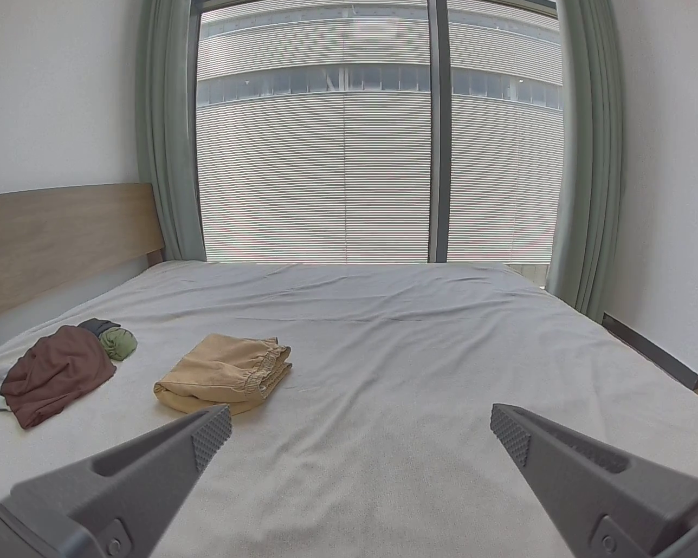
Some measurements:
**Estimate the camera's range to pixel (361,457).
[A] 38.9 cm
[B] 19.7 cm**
A

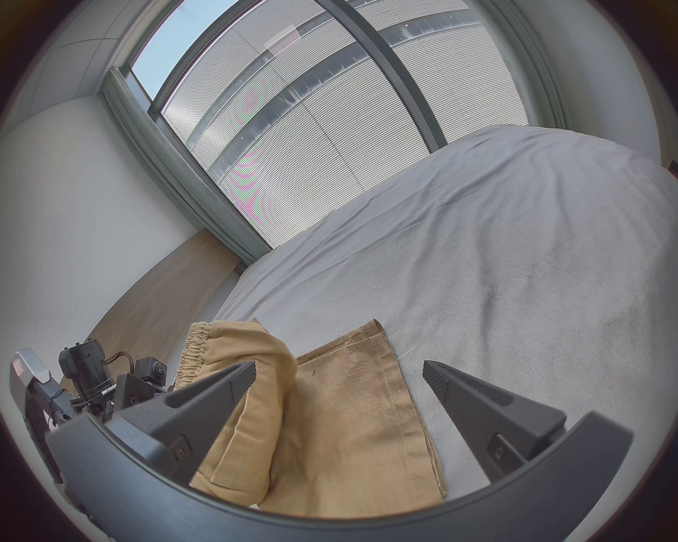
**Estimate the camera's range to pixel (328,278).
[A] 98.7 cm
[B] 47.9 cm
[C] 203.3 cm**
B

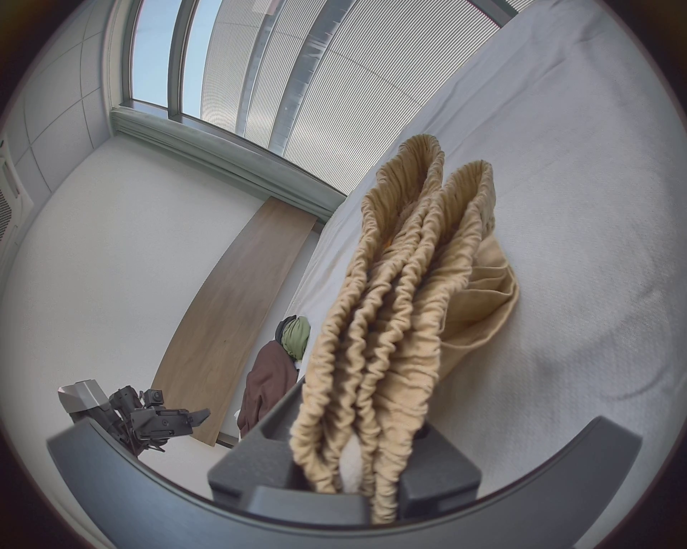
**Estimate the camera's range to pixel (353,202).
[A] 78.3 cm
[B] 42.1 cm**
A

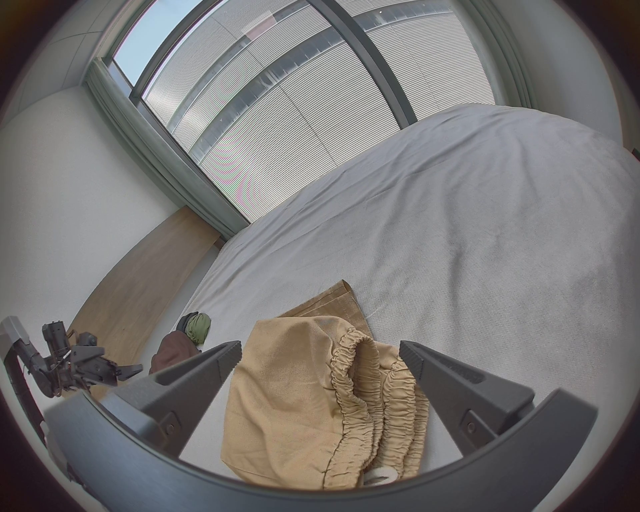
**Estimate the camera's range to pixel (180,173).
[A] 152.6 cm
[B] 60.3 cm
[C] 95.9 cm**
C

